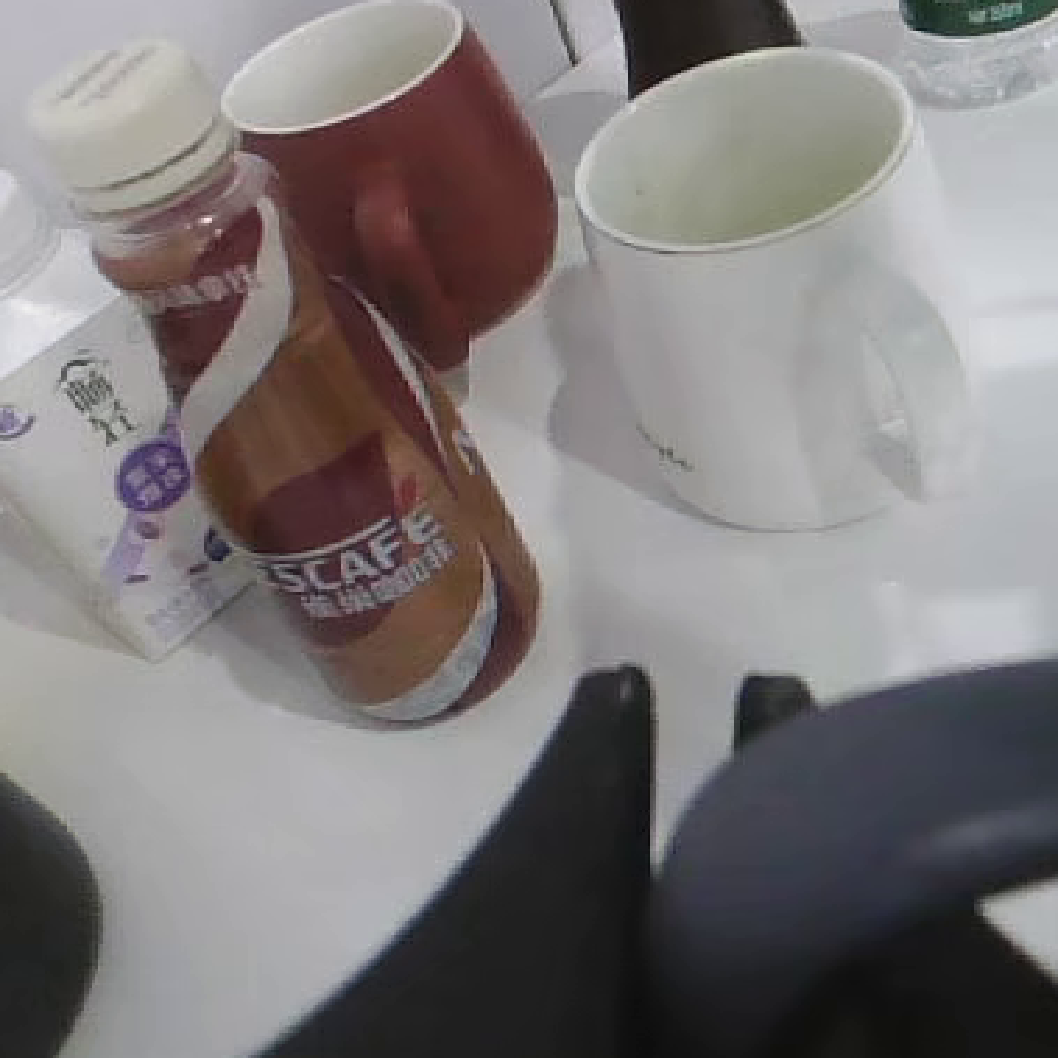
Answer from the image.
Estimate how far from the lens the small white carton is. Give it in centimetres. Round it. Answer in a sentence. In camera coordinates, the small white carton has a depth of 32 cm.
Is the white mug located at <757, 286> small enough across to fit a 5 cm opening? no
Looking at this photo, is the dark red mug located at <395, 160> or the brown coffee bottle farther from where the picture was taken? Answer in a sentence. Looking at the dark red mug located at <395, 160> and the brown coffee bottle, the one further back is the dark red mug.
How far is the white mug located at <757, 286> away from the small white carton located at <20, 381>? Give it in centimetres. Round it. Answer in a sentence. The distance from the white mug located at <757, 286> to the small white carton is 17 cm.
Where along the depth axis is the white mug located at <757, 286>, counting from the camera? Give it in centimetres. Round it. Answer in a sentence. Seen from the camera, the white mug located at <757, 286> lies at a depth of 29 cm.
